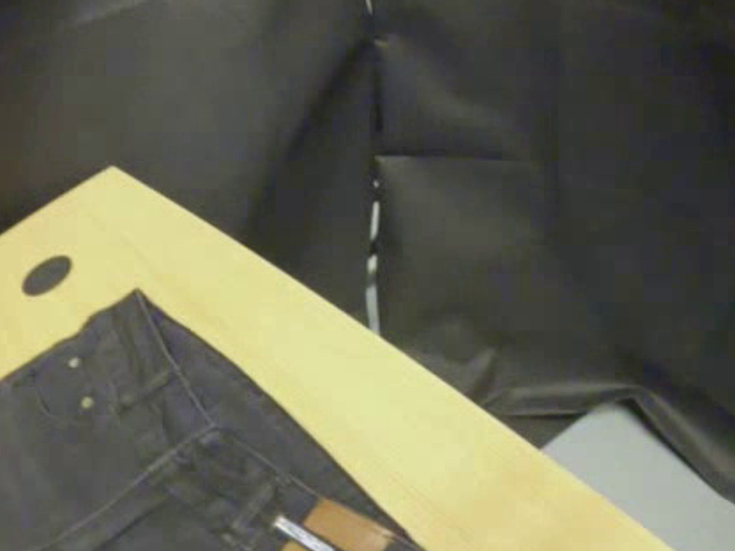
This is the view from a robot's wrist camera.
What's the z-distance of the light wooden table at (x=488, y=479) from the camera, in inches? Answer in JSON. -> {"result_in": 11.2}
Where along the depth axis is pixel (x=446, y=239), counting from the camera, in inches? Answer in JSON. -> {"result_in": 37.9}
How far is pixel (x=71, y=331) away from pixel (x=393, y=440), in inches? Answer in JSON. -> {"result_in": 10.8}
